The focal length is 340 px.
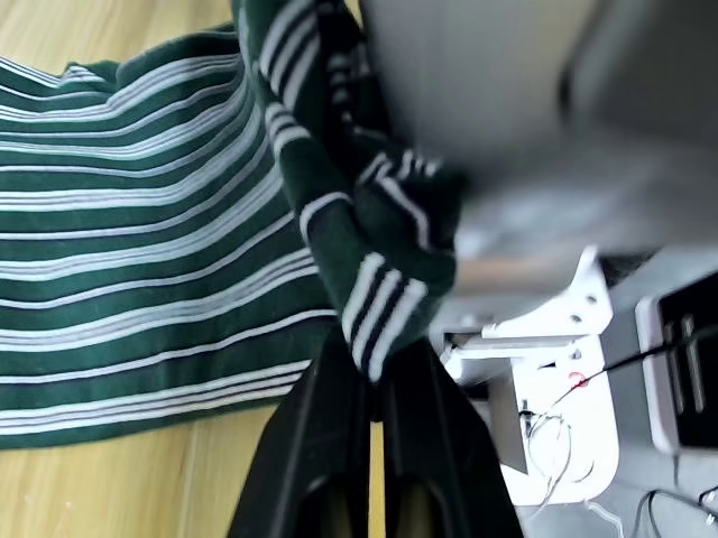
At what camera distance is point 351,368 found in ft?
0.21

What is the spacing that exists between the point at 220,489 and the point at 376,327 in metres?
0.14

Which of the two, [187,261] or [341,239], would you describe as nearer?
[341,239]

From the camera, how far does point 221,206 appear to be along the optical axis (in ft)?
0.66

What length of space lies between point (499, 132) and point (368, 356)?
52 mm

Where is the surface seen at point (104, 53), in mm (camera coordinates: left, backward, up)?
(201, -261, 186)

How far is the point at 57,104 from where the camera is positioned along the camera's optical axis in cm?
23.7

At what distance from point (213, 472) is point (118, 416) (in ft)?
0.18

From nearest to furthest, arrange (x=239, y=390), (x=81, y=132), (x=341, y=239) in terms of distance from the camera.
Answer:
(x=341, y=239)
(x=239, y=390)
(x=81, y=132)

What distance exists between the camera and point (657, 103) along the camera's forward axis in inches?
2.48

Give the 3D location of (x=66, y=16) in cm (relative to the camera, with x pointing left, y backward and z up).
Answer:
(25.8, -28.5, 24.0)

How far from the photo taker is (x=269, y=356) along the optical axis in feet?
0.50

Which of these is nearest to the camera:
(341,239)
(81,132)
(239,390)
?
(341,239)

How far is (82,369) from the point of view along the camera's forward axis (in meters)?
0.17

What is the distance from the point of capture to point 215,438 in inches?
6.25

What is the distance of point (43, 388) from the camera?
166 millimetres

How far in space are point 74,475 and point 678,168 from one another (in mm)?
246

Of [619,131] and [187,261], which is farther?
[187,261]

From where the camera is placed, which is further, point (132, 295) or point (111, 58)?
point (111, 58)

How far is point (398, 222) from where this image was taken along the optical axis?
0.06 metres

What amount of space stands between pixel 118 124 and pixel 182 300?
15.0 centimetres

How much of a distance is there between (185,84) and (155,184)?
7.5cm

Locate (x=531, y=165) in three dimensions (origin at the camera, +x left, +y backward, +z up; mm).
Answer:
(-35, -71, 27)
